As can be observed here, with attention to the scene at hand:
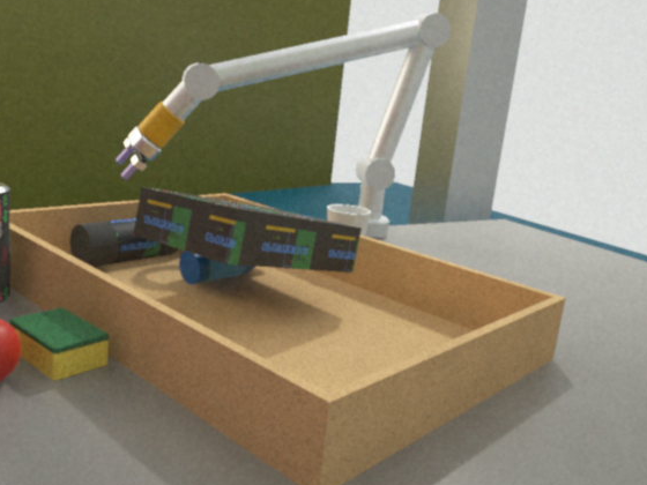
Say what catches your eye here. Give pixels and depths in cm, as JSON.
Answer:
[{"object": "sponge", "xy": [60, 343], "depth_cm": 58.1}, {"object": "box", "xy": [245, 232], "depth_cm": 67.1}]

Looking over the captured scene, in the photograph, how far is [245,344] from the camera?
694 millimetres

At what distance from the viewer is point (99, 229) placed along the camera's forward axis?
2.851 feet

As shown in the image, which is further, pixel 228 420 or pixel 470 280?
pixel 470 280

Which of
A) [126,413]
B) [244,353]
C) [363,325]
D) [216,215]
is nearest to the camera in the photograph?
[244,353]

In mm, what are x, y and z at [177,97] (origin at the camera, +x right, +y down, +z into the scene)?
(-244, -242, 1077)

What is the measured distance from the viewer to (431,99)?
1.987 meters

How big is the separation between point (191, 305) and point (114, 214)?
25.3 cm

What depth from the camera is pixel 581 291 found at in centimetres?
103.6

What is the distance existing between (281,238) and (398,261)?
22.0 cm

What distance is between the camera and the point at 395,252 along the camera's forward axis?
876mm

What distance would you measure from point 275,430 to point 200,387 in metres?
0.091

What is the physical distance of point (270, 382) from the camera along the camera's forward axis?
482mm

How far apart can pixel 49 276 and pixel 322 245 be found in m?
0.309

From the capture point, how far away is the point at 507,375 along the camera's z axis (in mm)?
667

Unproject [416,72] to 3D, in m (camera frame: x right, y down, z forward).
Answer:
(0.168, -0.308, 1.175)

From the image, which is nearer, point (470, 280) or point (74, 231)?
point (470, 280)

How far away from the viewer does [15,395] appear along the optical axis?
0.550m
